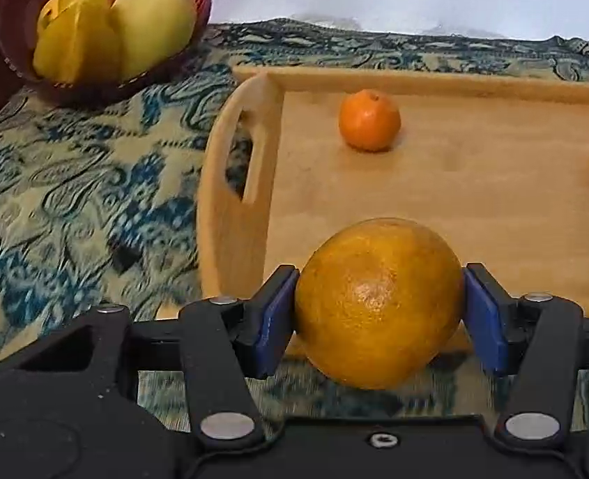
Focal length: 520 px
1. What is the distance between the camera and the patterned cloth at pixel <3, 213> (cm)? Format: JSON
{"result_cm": 32.2}
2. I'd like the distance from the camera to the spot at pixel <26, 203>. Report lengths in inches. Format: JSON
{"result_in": 12.6}
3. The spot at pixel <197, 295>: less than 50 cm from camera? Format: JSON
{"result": true}
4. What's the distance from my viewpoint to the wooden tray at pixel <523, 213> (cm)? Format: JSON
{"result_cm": 29.4}
